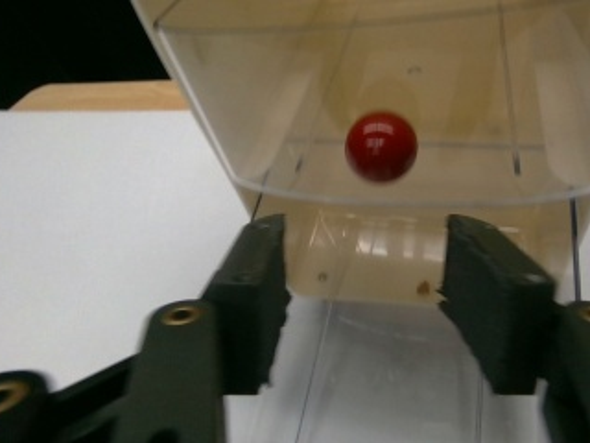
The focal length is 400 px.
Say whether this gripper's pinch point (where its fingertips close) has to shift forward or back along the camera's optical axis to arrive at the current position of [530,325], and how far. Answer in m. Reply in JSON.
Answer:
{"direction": "back", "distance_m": 0.042}

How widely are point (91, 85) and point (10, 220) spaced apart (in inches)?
9.78

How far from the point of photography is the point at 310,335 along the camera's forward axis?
8.67 inches

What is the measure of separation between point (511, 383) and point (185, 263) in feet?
0.781

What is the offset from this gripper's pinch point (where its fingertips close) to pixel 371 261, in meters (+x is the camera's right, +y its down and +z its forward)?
(0.024, 0.016, 0.112)

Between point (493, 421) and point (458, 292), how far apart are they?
119mm

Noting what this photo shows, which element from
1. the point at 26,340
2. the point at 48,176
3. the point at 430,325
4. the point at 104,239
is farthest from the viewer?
the point at 48,176

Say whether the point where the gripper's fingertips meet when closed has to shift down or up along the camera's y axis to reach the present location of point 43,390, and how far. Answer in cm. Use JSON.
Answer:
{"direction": "down", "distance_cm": 1.7}

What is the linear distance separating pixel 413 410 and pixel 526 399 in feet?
0.165

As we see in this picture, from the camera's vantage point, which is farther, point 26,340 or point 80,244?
point 80,244

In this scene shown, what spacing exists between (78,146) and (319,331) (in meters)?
0.334

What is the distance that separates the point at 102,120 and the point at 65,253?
0.181 m

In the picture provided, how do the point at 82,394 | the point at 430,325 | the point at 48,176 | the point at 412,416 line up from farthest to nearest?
the point at 48,176 → the point at 430,325 → the point at 412,416 → the point at 82,394

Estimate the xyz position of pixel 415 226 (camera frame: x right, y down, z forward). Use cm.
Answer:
(7.2, 0.3, 23.1)

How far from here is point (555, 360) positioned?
0.066 m

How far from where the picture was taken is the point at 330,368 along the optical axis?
8.10 inches

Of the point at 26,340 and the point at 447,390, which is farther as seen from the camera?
the point at 26,340

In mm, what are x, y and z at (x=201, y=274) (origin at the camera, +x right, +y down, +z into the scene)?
(-60, 35, 270)

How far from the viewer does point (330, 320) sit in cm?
22.3

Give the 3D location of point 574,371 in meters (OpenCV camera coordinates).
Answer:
(0.043, 0.023, 0.058)

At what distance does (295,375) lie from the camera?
0.208m

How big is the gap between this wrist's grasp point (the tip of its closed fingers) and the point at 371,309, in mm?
119

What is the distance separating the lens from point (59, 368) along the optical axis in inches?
10.01

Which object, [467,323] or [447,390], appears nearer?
[467,323]

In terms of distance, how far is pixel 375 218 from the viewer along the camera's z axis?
0.240 metres

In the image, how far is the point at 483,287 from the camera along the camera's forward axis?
76 mm

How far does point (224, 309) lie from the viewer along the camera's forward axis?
75mm
